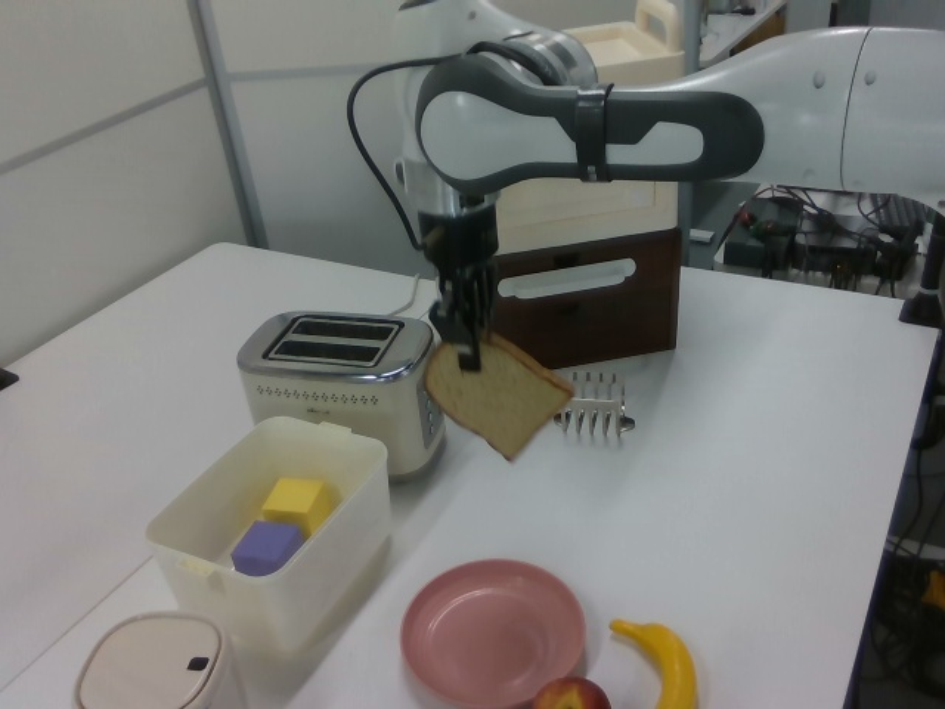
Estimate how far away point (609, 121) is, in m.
0.62
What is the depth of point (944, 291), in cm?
57.4
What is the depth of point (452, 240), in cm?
83.1
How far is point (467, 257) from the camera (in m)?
0.84
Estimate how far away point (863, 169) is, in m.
0.59
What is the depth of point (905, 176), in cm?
58.8
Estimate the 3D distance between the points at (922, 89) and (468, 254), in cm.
40.4
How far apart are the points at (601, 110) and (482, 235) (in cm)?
23.9
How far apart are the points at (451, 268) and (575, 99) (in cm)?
25.9
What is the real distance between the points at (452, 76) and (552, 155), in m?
0.10
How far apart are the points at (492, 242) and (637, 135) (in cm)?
25.7
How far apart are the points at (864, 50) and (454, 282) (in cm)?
40.2
